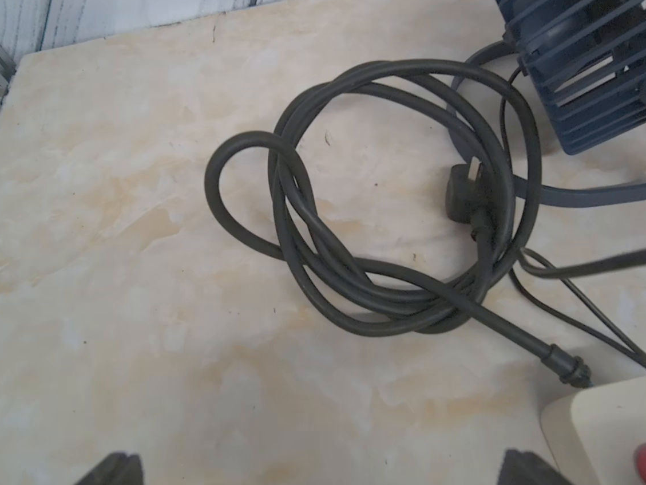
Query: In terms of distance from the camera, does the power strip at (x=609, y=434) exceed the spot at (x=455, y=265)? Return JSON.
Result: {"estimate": false}
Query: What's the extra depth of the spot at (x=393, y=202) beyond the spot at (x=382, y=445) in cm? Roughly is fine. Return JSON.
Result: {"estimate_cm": 6}
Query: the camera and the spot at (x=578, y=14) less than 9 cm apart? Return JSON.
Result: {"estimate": false}
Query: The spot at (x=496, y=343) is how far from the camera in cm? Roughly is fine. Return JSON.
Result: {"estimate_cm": 20}
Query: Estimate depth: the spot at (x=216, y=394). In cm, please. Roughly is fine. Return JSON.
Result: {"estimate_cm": 19}
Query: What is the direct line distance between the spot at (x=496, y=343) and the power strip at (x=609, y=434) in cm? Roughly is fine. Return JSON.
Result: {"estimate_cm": 5}
